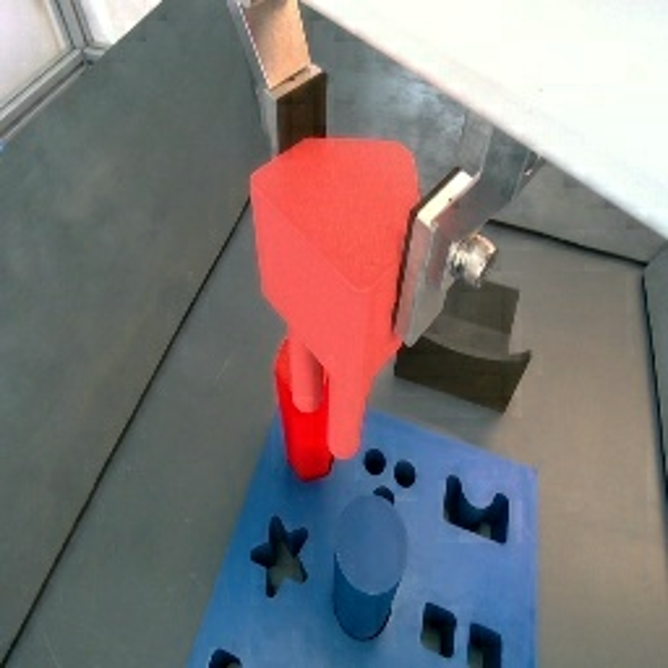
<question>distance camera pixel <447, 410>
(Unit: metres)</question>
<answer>around 0.431 m</answer>
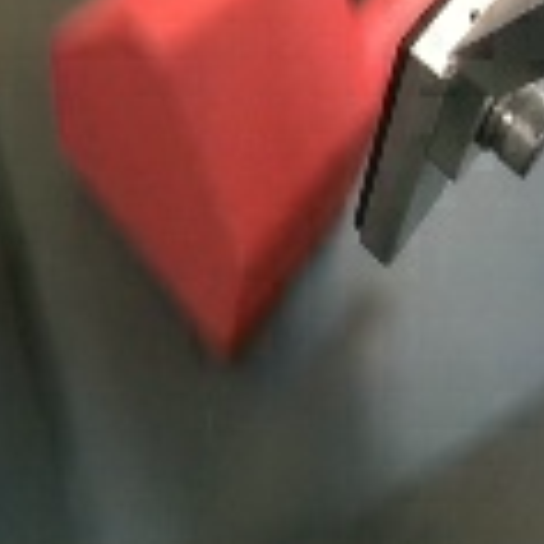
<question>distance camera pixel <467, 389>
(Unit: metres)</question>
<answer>around 0.152 m</answer>
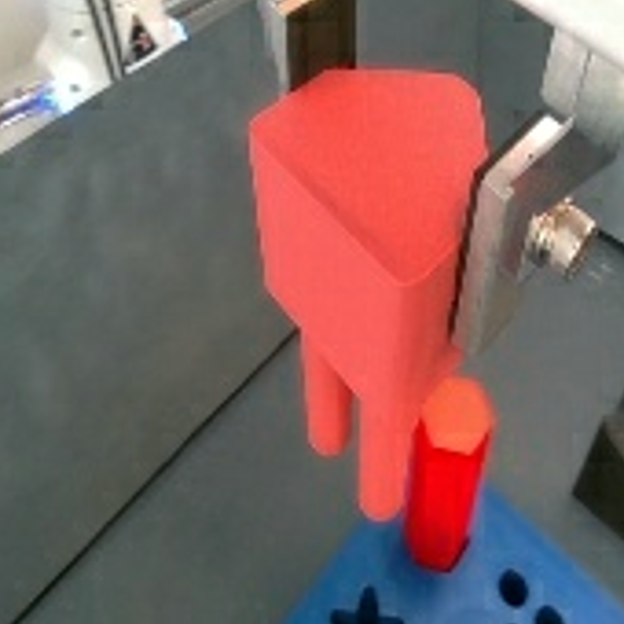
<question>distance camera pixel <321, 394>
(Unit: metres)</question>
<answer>around 0.193 m</answer>
